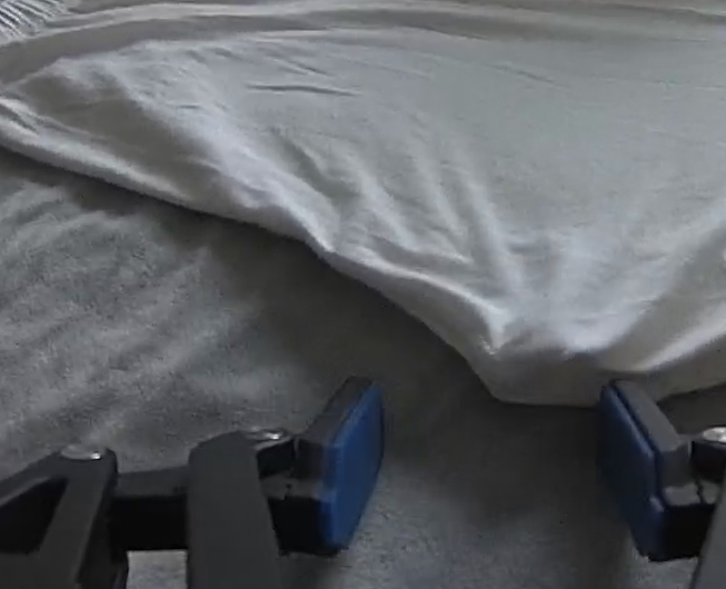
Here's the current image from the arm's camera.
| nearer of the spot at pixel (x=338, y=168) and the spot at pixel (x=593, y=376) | spot at pixel (x=593, y=376) |
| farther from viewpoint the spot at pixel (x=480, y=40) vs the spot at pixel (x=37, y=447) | spot at pixel (x=480, y=40) |
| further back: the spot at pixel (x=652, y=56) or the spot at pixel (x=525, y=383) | spot at pixel (x=652, y=56) |
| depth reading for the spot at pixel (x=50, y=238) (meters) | 0.22 |
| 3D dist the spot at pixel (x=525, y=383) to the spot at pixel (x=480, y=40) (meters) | 0.14 |
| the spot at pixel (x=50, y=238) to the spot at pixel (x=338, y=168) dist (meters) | 0.08 |
